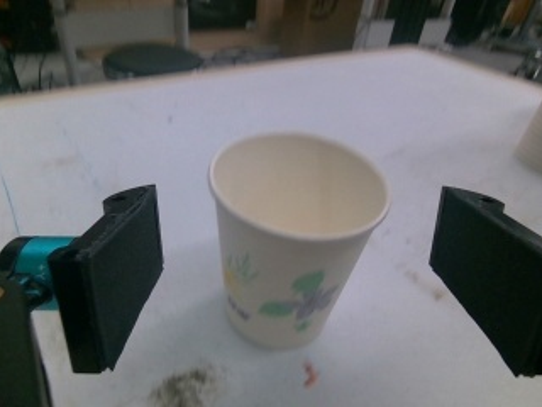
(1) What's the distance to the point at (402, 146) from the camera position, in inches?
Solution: 14.1
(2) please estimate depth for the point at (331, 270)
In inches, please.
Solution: 5.4
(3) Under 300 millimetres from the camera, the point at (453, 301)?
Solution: Yes
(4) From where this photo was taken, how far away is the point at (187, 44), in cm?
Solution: 189.7
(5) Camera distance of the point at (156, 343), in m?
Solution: 0.171
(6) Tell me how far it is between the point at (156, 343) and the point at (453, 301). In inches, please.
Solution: 6.4
